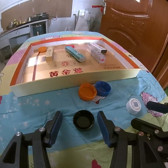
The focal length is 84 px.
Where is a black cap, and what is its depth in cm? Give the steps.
Pixel: (83, 122)
Edge pixels: (74, 126), (92, 113)
Size in pixels = √((92 − 74)² + (126 − 113)²) = 22 px
Real size ≈ 3.0 cm
Depth = focal length × real size ÷ size in pixels = 84 × 3.0 ÷ 22 = 11.5 cm
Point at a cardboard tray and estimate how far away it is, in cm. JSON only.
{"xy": [67, 81], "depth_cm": 14.3}
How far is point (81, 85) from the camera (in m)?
0.145
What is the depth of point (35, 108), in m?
0.125
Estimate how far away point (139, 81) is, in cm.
18.9
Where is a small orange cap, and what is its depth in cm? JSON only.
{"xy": [42, 49], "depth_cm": 24.0}
